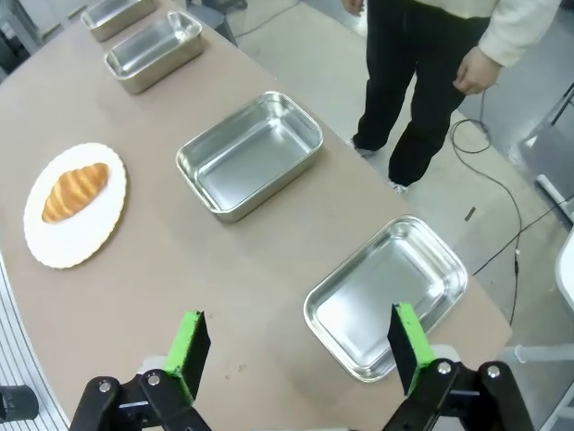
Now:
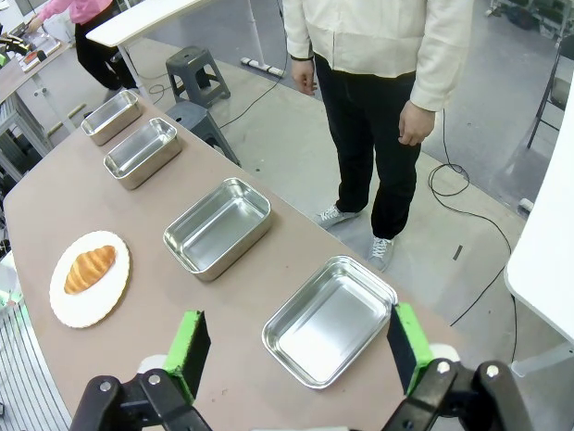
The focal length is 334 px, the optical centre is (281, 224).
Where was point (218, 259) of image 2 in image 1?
[249, 199]
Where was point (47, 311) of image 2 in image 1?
[20, 243]
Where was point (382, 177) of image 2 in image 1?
[416, 120]
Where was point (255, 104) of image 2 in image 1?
[273, 19]
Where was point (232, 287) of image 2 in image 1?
[260, 233]
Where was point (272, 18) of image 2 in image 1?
out of view
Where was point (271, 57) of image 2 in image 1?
out of view
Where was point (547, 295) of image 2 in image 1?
out of view
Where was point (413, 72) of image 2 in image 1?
[486, 18]
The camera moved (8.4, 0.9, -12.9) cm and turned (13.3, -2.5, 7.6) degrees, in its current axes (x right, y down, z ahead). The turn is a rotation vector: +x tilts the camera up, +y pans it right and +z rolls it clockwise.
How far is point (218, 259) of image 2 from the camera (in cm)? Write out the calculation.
Match in image 1: (249, 199)
Lens distortion: small
With the camera's turn undone = (249, 199) rotated by (-13.3, 2.5, -7.6) degrees = (266, 280)
Shift in x = 266 - 218 = 48 px
Pixels from centre = 266 - 281 = -15 px
Depth = (focal length * move right - pixels from centre * move ahead) / shift = (334 * 8.4 - (-15) * (-12.9)) / 48 = (2805.6 - 193.5) / 48 = 2612.1 / 48 = 54.4 cm
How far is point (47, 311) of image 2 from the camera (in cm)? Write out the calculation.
Match in image 1: (20, 243)
Lens distortion: too large to triangulate
Estimated depth ~ 59.8 cm
